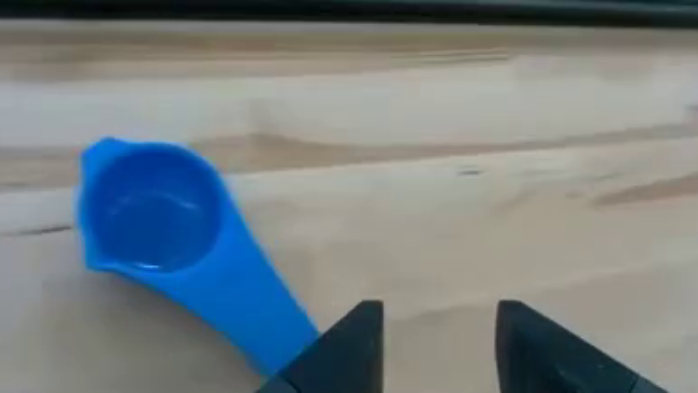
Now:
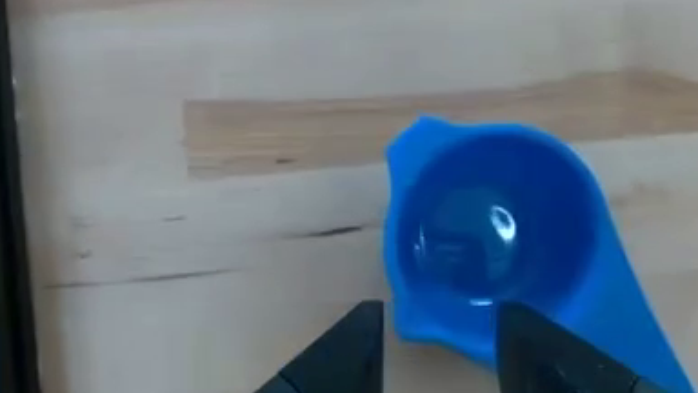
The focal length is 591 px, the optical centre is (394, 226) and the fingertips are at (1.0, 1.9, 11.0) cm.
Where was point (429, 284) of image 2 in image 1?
[111, 246]
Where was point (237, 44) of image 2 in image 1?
out of view
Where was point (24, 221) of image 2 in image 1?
out of view
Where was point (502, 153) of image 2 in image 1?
[160, 163]
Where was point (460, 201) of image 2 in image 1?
[133, 194]
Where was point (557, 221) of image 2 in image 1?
[198, 206]
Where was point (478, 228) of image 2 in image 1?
[147, 214]
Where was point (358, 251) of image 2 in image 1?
[68, 242]
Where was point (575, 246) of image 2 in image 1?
[209, 219]
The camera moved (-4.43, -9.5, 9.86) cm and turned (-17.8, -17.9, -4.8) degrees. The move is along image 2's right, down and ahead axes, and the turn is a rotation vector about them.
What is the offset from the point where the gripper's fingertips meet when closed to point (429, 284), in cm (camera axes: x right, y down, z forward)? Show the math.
Same point in image 1: (111, 246)
Lens distortion: small
Corrected for the turn = (111, 246) rotated by (17.8, 17.9, 4.8) degrees = (315, 48)
Parallax in y = 48 − 284 = -236 px
Pixels from centre = 48 − 226 = -178 px
Depth = (focal length × move down − pixels from centre × move ahead) / parallax = (591 × (-9.5) − (-178) × 9.86) / (-236) = (-5614.5 − (-1755.08)) / (-236) = -3859.42 / (-236) = 16.4 cm
Right of the camera = (x − centre x) × depth / focal length = (429 − 394) × 16.4 / 591 = 1.0 cm
Down from the camera = (y − centre y) × depth / focal length = (284 − 226) × 16.4 / 591 = 1.6 cm
Offset = (right, down, depth) − fingertips = (1.0, 1.6, 16.4) − (1.0, 1.9, 11.0) = (0.0, -0.3, 5.4) cm
Would the fingertips close on that exact spot? no
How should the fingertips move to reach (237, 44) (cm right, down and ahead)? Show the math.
Same point in image 1: out of view, so can't triangulate
Depth ≈ 18.3 cm
Right of the camera = (x − centre x) × depth / focal length = (237 − 394) × 18.3 / 591 = -4.9 cm
Down from the camera = (y − centre y) × depth / focal length = (44 − 226) × 18.3 / 591 = -5.6 cm
Offset = (right, down, depth) − fingertips = (-4.9, -5.6, 18.3) − (1.0, 1.9, 11.0) = (-5.9, -7.5, 7.3) cm
Would the fingertips close on that exact spot? no
